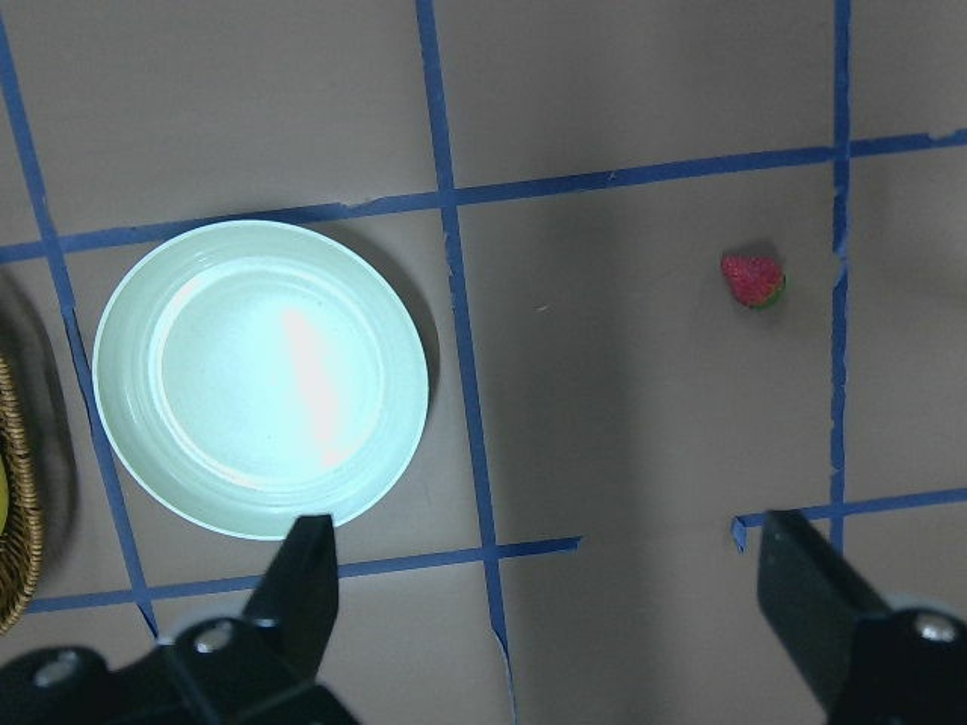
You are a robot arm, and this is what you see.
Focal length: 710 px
How wide is the strawberry @ (757, 280) where the fingers would close on it in cm? Roughly is fine. Say it as you would aloud. Three centimetres
